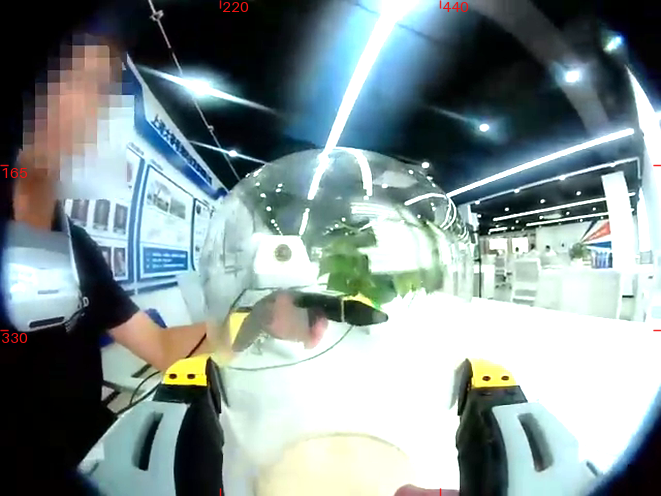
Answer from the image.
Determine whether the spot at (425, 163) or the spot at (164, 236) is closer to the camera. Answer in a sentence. The spot at (164, 236) is the nearer one.
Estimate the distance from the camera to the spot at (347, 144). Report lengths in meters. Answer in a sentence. I'd estimate 3.15m.
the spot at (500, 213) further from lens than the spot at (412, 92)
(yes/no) yes
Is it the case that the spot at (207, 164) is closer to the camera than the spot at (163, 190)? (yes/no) no
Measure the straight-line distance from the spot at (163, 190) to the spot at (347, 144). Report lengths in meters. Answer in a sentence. I get 2.70m.
